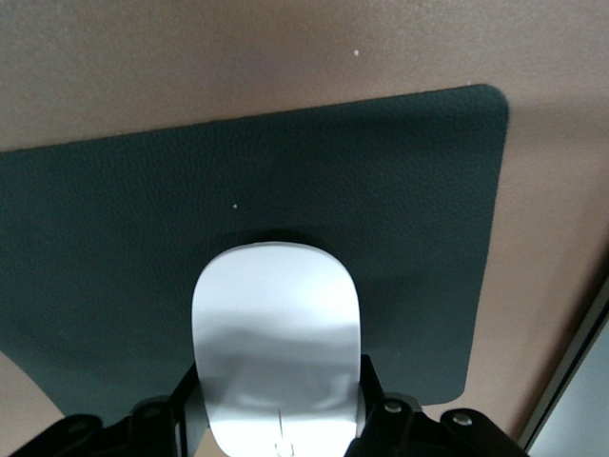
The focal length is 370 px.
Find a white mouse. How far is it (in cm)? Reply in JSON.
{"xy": [275, 339], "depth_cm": 12.6}
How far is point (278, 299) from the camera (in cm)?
12.2
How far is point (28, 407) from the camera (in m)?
0.188
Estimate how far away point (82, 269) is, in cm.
14.1
